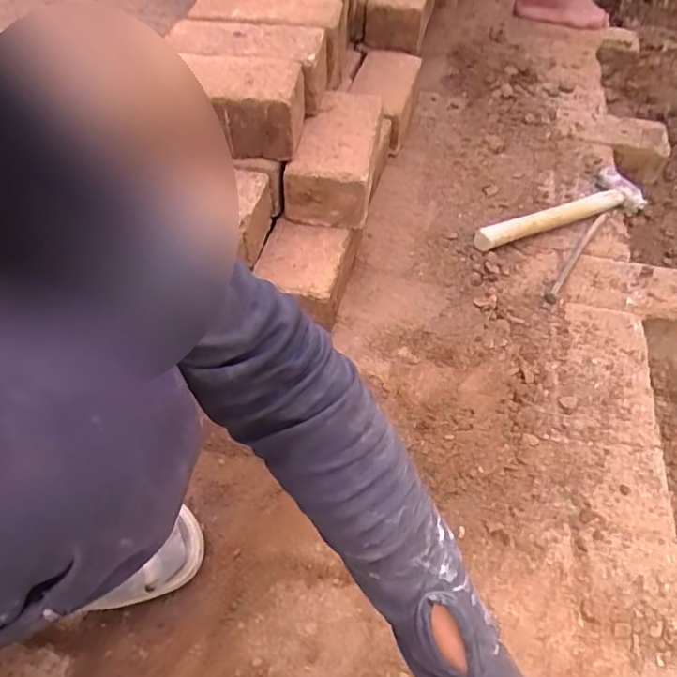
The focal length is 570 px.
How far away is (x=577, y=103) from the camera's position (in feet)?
3.74

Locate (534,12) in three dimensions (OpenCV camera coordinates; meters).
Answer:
(0.483, -0.800, 1.405)

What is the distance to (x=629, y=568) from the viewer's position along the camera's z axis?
22.31 inches

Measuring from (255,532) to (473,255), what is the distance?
0.49 metres

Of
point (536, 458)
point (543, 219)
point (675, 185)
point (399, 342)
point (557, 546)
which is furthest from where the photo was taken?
point (675, 185)

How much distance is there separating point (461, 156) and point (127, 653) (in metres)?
0.89

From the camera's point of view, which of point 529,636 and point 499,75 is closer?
point 529,636

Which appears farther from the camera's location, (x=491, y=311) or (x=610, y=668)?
(x=491, y=311)

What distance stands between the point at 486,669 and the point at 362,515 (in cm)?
10.4

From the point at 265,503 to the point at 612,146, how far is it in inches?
36.78

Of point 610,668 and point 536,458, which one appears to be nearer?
point 610,668

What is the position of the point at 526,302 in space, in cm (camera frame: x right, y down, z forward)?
(25.7, -4.9, 78.3)

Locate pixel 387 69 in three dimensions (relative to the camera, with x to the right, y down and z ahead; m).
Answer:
(0.088, -0.481, 1.025)

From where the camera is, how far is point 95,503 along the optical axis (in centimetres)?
18.7

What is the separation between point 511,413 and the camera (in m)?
0.66

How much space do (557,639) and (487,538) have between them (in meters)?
0.10

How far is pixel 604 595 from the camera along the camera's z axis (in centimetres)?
54.8

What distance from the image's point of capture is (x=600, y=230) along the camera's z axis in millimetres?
889

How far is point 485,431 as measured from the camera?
0.63 meters

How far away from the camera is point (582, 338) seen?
0.76m

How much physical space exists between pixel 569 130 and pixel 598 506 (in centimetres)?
77.0

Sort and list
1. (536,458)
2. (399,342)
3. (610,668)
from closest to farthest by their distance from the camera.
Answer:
(610,668) → (536,458) → (399,342)

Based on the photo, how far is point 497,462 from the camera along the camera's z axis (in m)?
0.62
